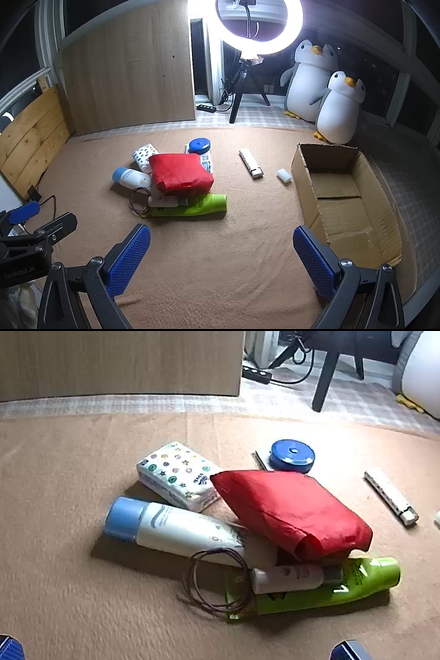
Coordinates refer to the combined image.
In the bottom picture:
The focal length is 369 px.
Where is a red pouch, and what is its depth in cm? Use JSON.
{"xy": [290, 512], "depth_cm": 27.5}
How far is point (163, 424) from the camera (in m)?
0.451
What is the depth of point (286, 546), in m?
0.265
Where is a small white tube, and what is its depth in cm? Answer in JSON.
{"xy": [287, 579], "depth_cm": 27.0}
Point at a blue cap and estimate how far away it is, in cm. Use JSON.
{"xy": [125, 519], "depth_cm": 31.0}
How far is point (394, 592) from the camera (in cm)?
29.3
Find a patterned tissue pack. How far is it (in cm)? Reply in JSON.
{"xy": [179, 476], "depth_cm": 34.5}
